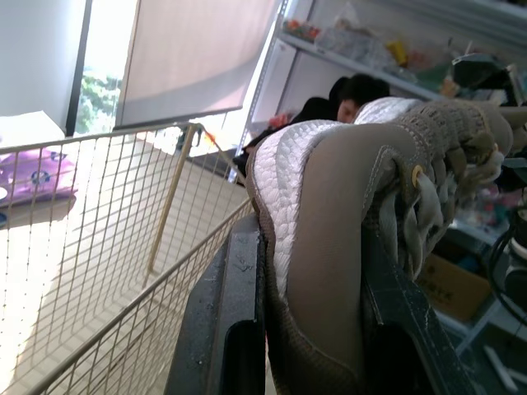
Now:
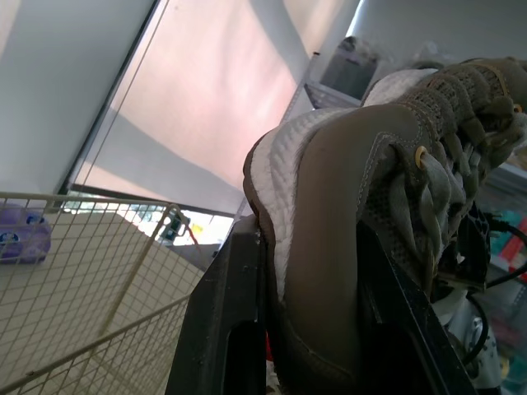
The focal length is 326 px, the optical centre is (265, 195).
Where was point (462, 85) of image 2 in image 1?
moved
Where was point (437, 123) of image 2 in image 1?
on the gripper
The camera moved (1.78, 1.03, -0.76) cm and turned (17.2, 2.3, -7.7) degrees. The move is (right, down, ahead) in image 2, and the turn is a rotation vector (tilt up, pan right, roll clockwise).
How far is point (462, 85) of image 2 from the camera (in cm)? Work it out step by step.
Match in image 1: it moved, so can't triangulate
Estimated depth ~ 12.3 cm
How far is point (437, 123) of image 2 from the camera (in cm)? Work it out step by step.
Match in image 1: it moves with the camera, so can't triangulate
Estimated depth ~ 11.3 cm
